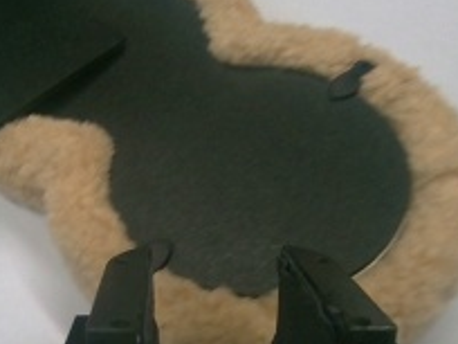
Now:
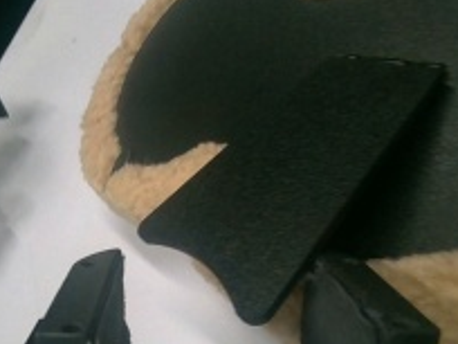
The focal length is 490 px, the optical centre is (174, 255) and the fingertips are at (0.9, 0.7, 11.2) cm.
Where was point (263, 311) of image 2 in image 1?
out of view
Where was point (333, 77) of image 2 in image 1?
[65, 17]
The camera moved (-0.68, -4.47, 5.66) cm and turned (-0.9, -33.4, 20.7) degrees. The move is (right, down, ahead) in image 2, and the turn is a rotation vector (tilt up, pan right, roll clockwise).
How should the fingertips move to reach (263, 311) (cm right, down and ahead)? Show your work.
Same point in image 1: out of view, so can't triangulate
Depth by eye ≈ 9.6 cm
Right of the camera = (x - centre x) · depth / focal length = (263 - 174) · 9.6 / 490 = 1.7 cm
Down from the camera = (y - centre y) · depth / focal length = (311 - 255) · 9.6 / 490 = 1.1 cm
From the fingertips = (right, down, depth) - fingertips = (1.7, 1.1, 9.6) - (0.9, 0.7, 11.2) = (0.8, 0.4, -1.6) cm
Is that point where the fingertips would close? yes
